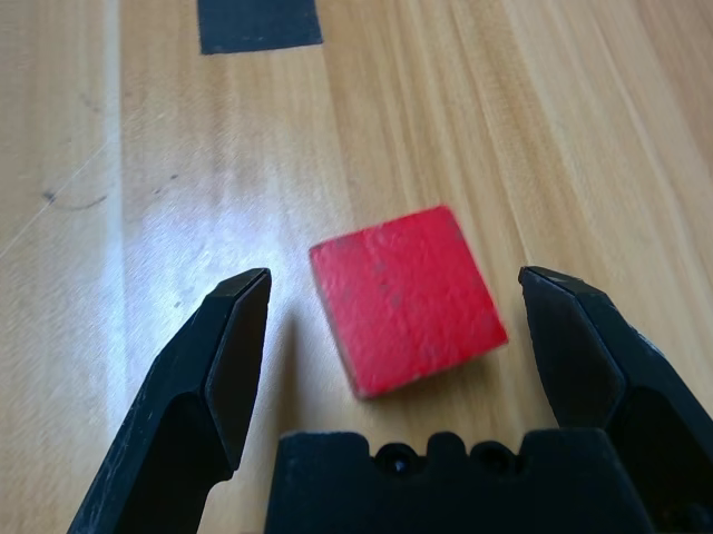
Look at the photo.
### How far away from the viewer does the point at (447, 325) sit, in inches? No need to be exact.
4 inches

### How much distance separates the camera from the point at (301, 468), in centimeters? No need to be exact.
6 centimeters

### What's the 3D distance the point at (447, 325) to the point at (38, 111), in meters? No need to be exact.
0.17 meters

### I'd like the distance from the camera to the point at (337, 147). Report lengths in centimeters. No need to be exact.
16 centimeters

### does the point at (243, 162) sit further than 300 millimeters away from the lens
no

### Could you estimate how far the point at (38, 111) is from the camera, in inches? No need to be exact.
6 inches

